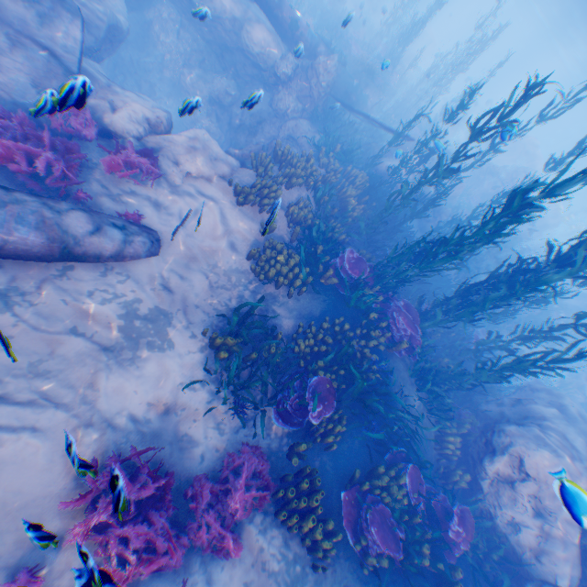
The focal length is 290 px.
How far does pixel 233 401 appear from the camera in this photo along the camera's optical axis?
20.8ft

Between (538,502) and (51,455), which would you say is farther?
(538,502)

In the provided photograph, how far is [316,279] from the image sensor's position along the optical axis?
28.8ft

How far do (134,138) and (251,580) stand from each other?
10.2m

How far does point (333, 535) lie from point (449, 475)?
438cm

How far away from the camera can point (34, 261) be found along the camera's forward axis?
5.50m

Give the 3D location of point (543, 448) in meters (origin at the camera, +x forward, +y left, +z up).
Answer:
(7.82, -6.66, -4.14)

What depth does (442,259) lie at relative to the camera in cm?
793

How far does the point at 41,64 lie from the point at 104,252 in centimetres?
491

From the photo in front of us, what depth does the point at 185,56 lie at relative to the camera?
15.1 metres

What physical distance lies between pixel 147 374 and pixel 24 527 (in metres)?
2.55

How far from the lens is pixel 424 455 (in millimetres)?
8477

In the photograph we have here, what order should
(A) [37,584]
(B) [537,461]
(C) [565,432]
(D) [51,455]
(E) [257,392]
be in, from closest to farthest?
(A) [37,584] → (D) [51,455] → (E) [257,392] → (B) [537,461] → (C) [565,432]

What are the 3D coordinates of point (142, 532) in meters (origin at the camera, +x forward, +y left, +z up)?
(4.46, 2.29, -3.63)

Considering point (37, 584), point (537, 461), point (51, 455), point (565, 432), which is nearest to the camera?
point (37, 584)

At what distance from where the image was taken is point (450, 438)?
862 cm

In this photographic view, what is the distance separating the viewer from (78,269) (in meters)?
5.87

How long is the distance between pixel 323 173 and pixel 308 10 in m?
18.9

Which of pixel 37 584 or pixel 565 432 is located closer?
pixel 37 584

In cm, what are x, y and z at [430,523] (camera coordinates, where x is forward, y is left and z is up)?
(698, -326, -546)

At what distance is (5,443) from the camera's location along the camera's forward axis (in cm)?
437

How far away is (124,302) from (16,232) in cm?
204

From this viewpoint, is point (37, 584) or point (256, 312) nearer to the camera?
point (37, 584)
